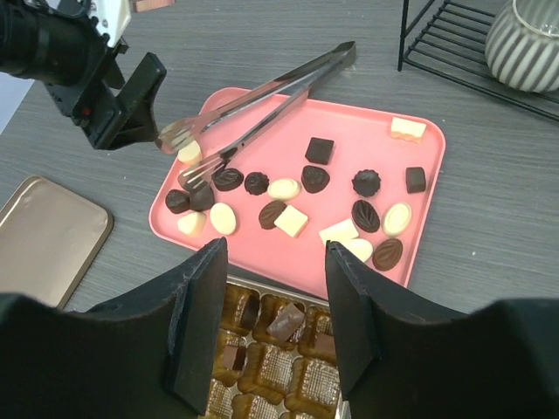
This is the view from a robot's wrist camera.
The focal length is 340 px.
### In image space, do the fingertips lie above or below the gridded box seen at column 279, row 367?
In the picture, the fingertips are above the gridded box seen at column 279, row 367.

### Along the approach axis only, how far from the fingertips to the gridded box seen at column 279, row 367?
It's 0.9 centimeters.

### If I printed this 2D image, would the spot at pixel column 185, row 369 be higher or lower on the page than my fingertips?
The spot at pixel column 185, row 369 is lower in the 2D image.

